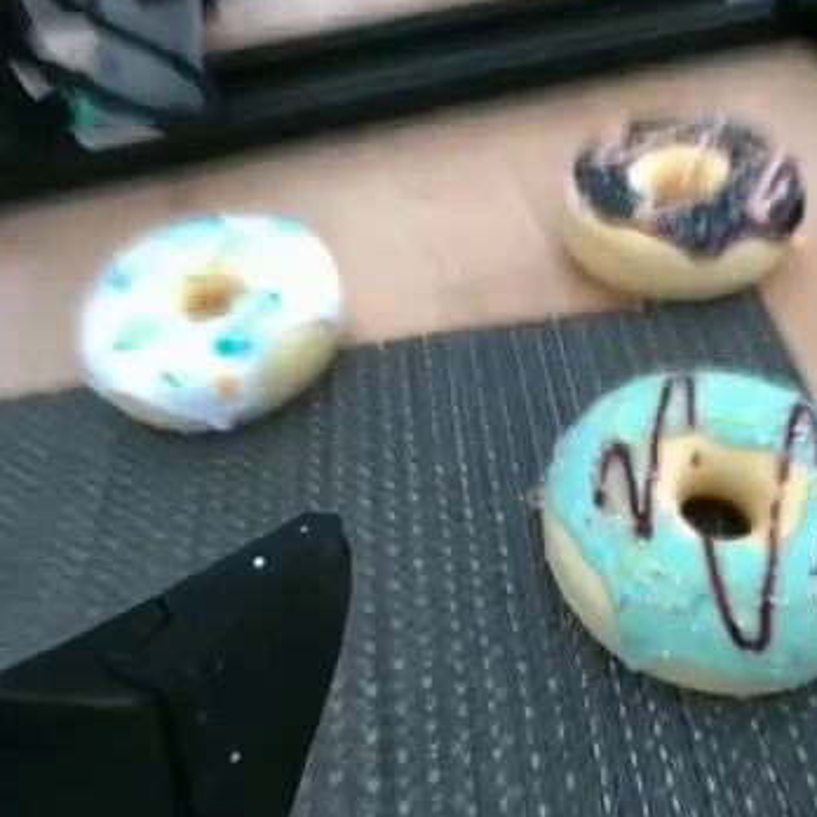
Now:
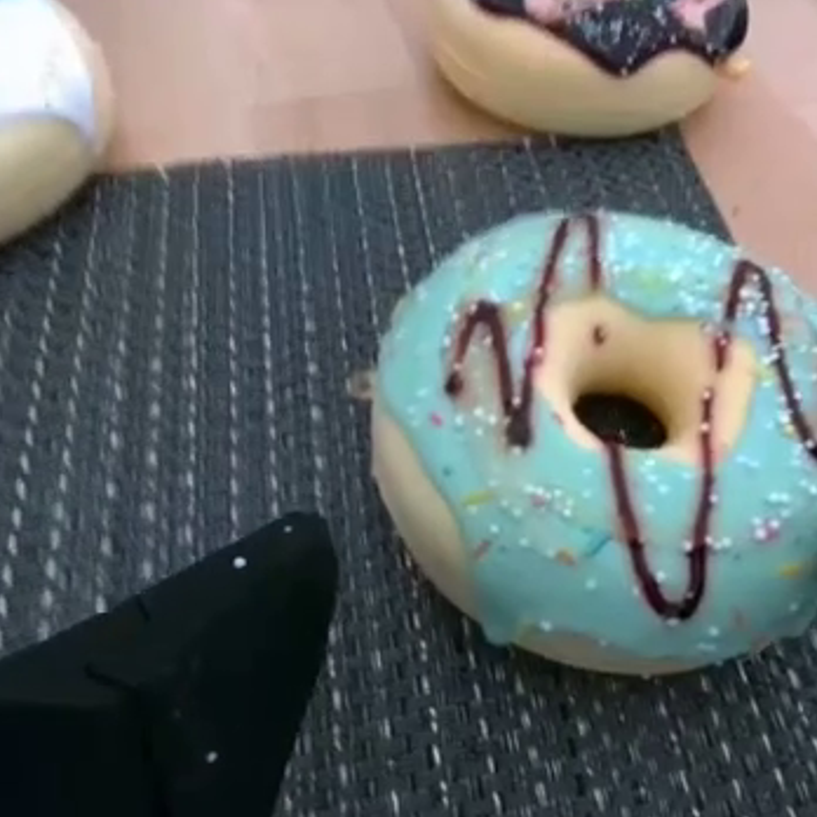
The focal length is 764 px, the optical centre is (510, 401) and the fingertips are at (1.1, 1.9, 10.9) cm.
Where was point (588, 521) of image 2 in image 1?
[691, 586]
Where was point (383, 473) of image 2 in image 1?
[554, 557]
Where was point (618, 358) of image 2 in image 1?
[711, 475]
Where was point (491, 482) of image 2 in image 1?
[627, 562]
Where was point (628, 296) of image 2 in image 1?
[715, 433]
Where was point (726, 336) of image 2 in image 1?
[787, 459]
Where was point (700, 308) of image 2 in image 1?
[766, 440]
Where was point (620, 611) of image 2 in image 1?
[715, 646]
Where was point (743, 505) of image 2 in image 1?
[797, 576]
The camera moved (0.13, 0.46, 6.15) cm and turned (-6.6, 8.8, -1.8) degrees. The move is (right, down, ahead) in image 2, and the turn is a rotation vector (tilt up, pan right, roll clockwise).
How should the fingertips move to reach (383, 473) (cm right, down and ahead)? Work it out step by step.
Match in image 1: (554, 557)
Lens distortion: small
Corrected for the turn = (554, 557) rotated by (6.6, -8.8, 1.8) degrees = (433, 467)
Parallax in x = 433 - 383 = 50 px
Pixels from centre = 433 - 510 = -77 px
Depth = (focal length × move right - pixels from centre × move ahead) / parallax = (764 × 0.13 - (-77) × 6.15) / 50 = (99.32 - (-473.55)) / 50 = 572.87 / 50 = 11.5 cm
Right of the camera = (x - centre x) × depth / focal length = (383 - 510) × 11.5 / 764 = -1.9 cm
Down from the camera = (y - centre y) × depth / focal length = (473 - 401) × 11.5 / 764 = 1.1 cm
Offset = (right, down, depth) - fingertips = (-1.9, 1.1, 11.5) - (1.1, 1.9, 10.9) = (-3.0, -0.8, 0.6) cm
If I closed now, would that point be between the fingertips? maybe
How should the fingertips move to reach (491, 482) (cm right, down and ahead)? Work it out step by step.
Match in image 1: (627, 562)
Lens distortion: small
Corrected for the turn = (627, 562) rotated by (6.6, -8.8, 1.8) degrees = (504, 472)
Parallax in x = 504 - 491 = 13 px
Pixels from centre = 504 - 510 = -6 px
Depth = (focal length × move right - pixels from centre × move ahead) / parallax = (764 × 0.13 - (-6) × 6.15) / 13 = (99.32 - (-36.9)) / 13 = 136.22 / 13 = 10.5 cm
Right of the camera = (x - centre x) × depth / focal length = (491 - 510) × 10.5 / 764 = -0.3 cm
Down from the camera = (y - centre y) × depth / focal length = (482 - 401) × 10.5 / 764 = 1.1 cm
Offset = (right, down, depth) - fingertips = (-0.3, 1.1, 10.5) - (1.1, 1.9, 10.9) = (-1.4, -0.8, -0.4) cm
If I closed now, would that point be between the fingertips? yes
